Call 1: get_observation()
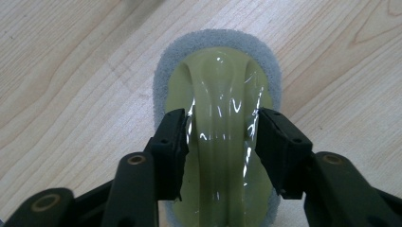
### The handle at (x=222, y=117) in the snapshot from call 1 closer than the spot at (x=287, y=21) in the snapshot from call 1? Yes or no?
yes

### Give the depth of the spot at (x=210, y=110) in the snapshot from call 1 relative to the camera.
96mm or so.

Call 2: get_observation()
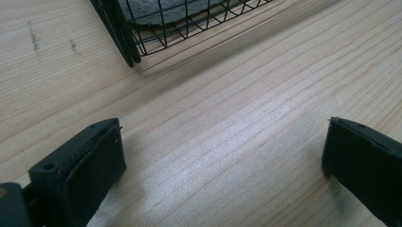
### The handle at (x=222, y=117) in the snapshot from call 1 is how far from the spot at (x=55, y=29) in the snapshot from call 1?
Best guess: 148mm.

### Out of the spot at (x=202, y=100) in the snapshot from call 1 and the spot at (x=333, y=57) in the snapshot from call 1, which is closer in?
The nearer one is the spot at (x=202, y=100) in the snapshot from call 1.

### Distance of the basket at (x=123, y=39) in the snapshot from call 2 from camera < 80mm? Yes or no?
no

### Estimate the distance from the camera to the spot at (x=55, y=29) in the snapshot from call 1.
About 154mm from the camera.

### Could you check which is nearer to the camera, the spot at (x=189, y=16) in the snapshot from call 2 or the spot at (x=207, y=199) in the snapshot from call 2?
It's the spot at (x=207, y=199) in the snapshot from call 2.

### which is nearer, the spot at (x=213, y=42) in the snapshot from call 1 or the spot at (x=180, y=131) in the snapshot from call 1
It looks like the spot at (x=180, y=131) in the snapshot from call 1 is nearer.

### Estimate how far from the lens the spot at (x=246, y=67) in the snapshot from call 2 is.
The spot at (x=246, y=67) in the snapshot from call 2 sits about 128mm away.

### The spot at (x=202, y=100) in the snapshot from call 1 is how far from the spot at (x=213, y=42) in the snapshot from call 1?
It comes to 63mm.

